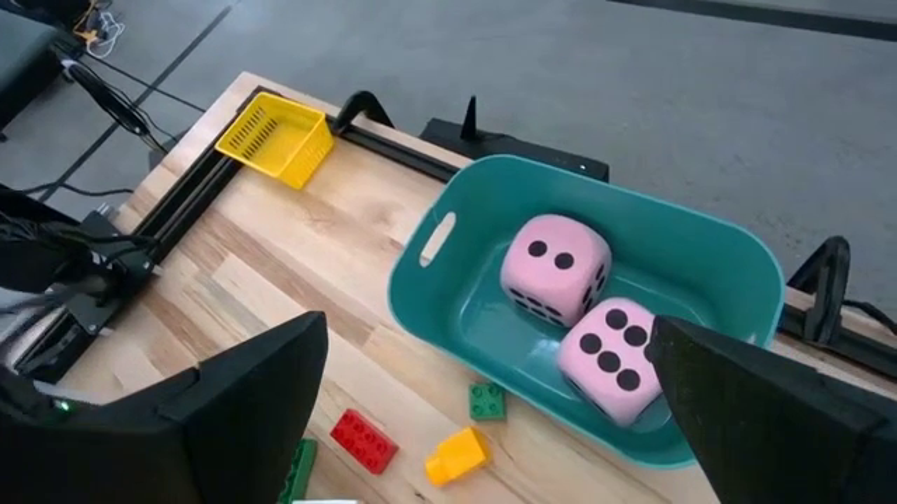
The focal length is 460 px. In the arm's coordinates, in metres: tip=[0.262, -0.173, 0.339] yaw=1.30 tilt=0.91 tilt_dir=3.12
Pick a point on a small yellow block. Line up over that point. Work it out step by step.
Small yellow block: at (459, 457)
Going straight down, the gripper lands at: (578, 459)
Gap right in the image ~ -0.102 m
Gap up in the image ~ 0.002 m
Image right, in the arm's axes = (cos(yaw), sin(yaw)) = (cos(1.30), sin(1.30)) = (0.267, 0.964)
Image up, in the arm's axes = (-sin(yaw), cos(yaw)) = (-0.964, 0.267)
Move = gap right * image right + gap up * image up = -0.102 * (0.267, 0.964) + 0.002 * (-0.964, 0.267) = (-0.029, -0.098) m
Goal = tip + move = (0.262, -0.173) + (-0.029, -0.098) = (0.233, -0.271) m
Distance to move = sqrt((-0.029)**2 + (-0.098)**2) = 0.102 m
Lined up to begin with (within 0.02 m)? 0.102 >= 0.02, so no
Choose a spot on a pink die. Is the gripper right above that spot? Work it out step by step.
Pink die: at (555, 266)
Going straight down, the gripper lands at: (578, 459)
Gap right in the image ~ 0.004 m
Gap up in the image ~ 0.151 m
Image right, in the arm's axes = (cos(yaw), sin(yaw)) = (cos(1.30), sin(1.30)) = (0.267, 0.964)
Image up, in the arm's axes = (-sin(yaw), cos(yaw)) = (-0.964, 0.267)
Move = gap right * image right + gap up * image up = 0.004 * (0.267, 0.964) + 0.151 * (-0.964, 0.267) = (-0.144, 0.044) m
Goal = tip + move = (0.262, -0.173) + (-0.144, 0.044) = (0.118, -0.129) m
Distance to move = sqrt((-0.144)**2 + 0.044**2) = 0.151 m
Lined up (within 0.02 m)? 0.151 >= 0.02, so no
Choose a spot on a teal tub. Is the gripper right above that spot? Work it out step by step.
Teal tub: at (695, 268)
Going straight down, the gripper lands at: (578, 459)
Gap right in the image ~ 0.121 m
Gap up in the image ~ 0.146 m
Image right, in the arm's axes = (cos(yaw), sin(yaw)) = (cos(1.30), sin(1.30)) = (0.267, 0.964)
Image up, in the arm's axes = (-sin(yaw), cos(yaw)) = (-0.964, 0.267)
Move = gap right * image right + gap up * image up = 0.121 * (0.267, 0.964) + 0.146 * (-0.964, 0.267) = (-0.108, 0.156) m
Goal = tip + move = (0.262, -0.173) + (-0.108, 0.156) = (0.154, -0.017) m
Distance to move = sqrt((-0.108)**2 + 0.156**2) = 0.190 m
Lined up (within 0.02 m)? 0.190 >= 0.02, so no
